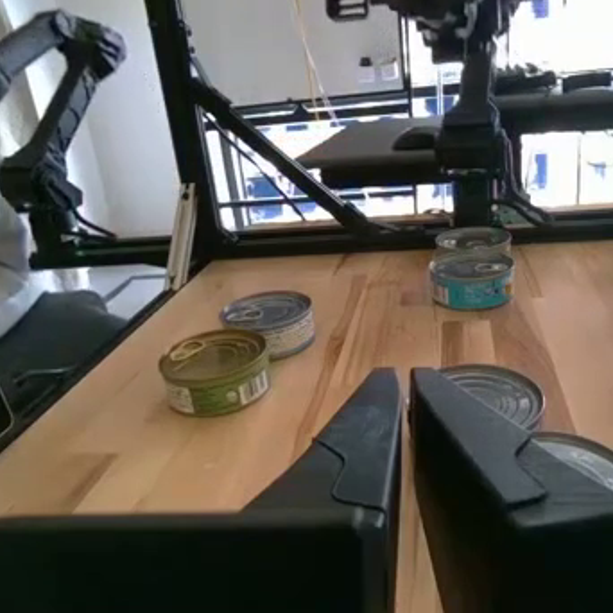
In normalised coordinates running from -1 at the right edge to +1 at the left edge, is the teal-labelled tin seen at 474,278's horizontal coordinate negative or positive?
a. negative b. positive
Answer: a
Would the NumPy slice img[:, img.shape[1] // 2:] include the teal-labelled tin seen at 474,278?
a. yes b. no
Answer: a
